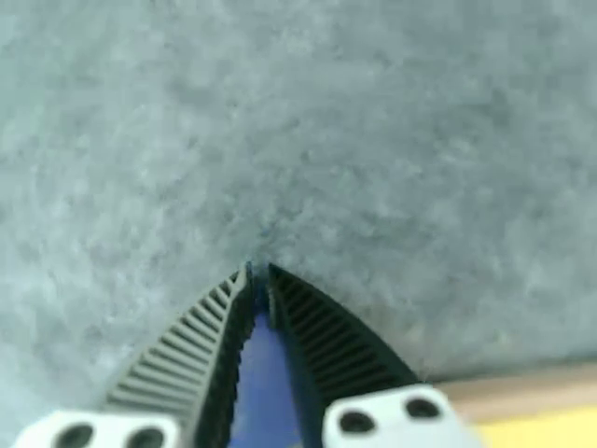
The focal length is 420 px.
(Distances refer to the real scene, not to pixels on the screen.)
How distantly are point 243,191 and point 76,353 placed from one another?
0.07 meters

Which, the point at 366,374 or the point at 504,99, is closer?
the point at 366,374

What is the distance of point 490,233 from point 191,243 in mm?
86

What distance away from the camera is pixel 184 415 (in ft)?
0.24

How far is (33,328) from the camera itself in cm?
11.9

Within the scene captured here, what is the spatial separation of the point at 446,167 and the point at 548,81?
3.4cm

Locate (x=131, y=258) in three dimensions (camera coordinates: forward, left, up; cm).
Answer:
(11.6, 4.3, -1.1)

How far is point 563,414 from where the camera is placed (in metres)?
0.14

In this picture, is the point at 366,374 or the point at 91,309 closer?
the point at 366,374

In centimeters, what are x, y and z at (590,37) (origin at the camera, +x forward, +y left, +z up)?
(10.8, -7.8, 4.7)

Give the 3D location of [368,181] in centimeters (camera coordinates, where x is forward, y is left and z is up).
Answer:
(11.5, -2.2, 1.0)

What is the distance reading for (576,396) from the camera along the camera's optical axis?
13.4 cm

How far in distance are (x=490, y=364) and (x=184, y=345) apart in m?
0.10

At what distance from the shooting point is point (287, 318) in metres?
0.10

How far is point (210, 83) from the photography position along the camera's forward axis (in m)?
0.10

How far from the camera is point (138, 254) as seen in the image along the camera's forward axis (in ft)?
0.38

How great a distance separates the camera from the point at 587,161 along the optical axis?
4.71 inches

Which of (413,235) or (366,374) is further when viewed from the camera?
(413,235)

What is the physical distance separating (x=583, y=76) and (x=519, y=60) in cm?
1.9

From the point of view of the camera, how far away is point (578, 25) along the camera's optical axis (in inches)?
4.22

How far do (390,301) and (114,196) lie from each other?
84 millimetres
